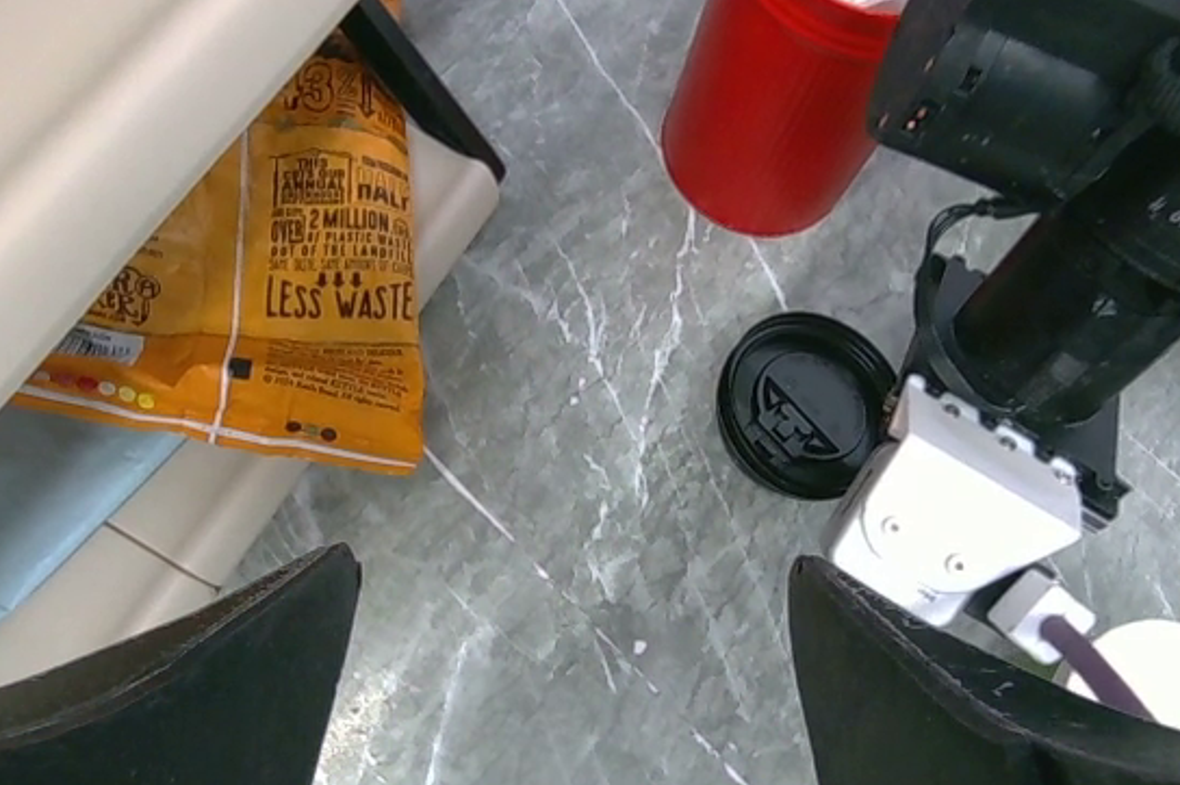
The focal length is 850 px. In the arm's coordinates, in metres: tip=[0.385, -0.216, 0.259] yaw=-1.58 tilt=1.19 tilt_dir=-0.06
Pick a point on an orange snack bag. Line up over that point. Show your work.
Orange snack bag: pixel (311, 269)
Going straight down, the gripper lands at: (512, 672)
Error right in the image ≈ -0.094 m
Error up in the image ≈ 0.155 m
Image right, in the arm's axes = (cos(yaw), sin(yaw)) = (cos(-1.58), sin(-1.58)) = (-0.009, -1.000)
Image up, in the arm's axes = (-sin(yaw), cos(yaw)) = (1.000, -0.009)
Move = error right · image right + error up · image up = -0.094 · (-0.009, -1.000) + 0.155 · (1.000, -0.009) = (0.156, 0.093) m
Goal = tip + move = (0.385, -0.216) + (0.156, 0.093) = (0.541, -0.123) m
Distance to move = √(0.156² + 0.093²) = 0.182 m
Lined up before moving (within 0.02 m)? 0.182 ≥ 0.02, so no
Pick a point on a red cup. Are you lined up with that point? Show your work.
Red cup: pixel (779, 98)
Going straight down, the gripper lands at: (512, 672)
Error right in the image ≈ 0.098 m
Error up in the image ≈ 0.234 m
Image right, in the arm's axes = (cos(yaw), sin(yaw)) = (cos(-1.58), sin(-1.58)) = (-0.009, -1.000)
Image up, in the arm's axes = (-sin(yaw), cos(yaw)) = (1.000, -0.009)
Move = error right · image right + error up · image up = 0.098 · (-0.009, -1.000) + 0.234 · (1.000, -0.009) = (0.233, -0.100) m
Goal = tip + move = (0.385, -0.216) + (0.233, -0.100) = (0.618, -0.316) m
Distance to move = √(0.233² + (-0.100)²) = 0.254 m
Lined up (within 0.02 m)? 0.254 ≥ 0.02, so no
